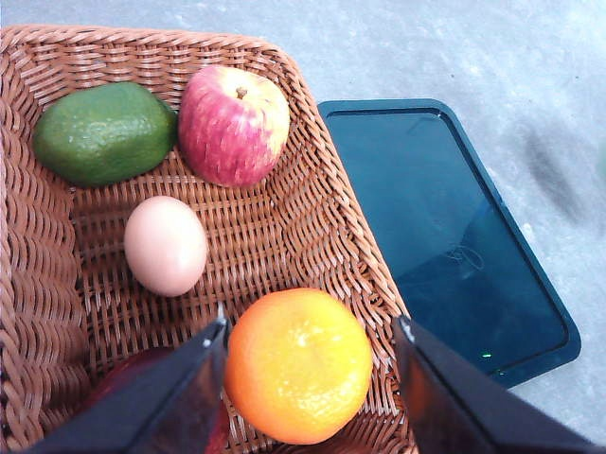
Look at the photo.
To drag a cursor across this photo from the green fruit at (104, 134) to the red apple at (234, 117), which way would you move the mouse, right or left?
right

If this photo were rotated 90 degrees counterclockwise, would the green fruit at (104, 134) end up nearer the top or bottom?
bottom

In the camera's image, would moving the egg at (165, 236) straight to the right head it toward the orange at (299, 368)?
yes

